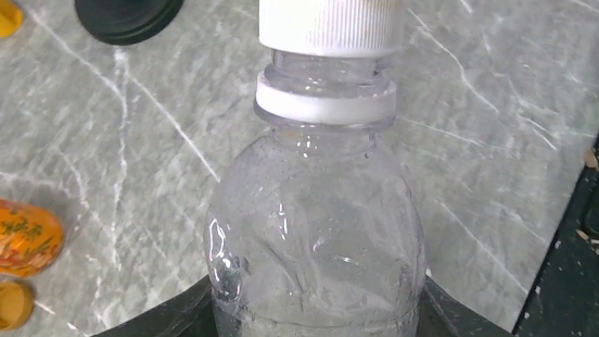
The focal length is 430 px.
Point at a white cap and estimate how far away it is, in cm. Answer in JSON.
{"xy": [315, 19], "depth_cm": 7.5}
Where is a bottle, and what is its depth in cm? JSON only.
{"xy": [315, 250], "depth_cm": 9.0}
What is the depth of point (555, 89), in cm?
35.4
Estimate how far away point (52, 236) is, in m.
0.355
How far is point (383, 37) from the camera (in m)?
0.080
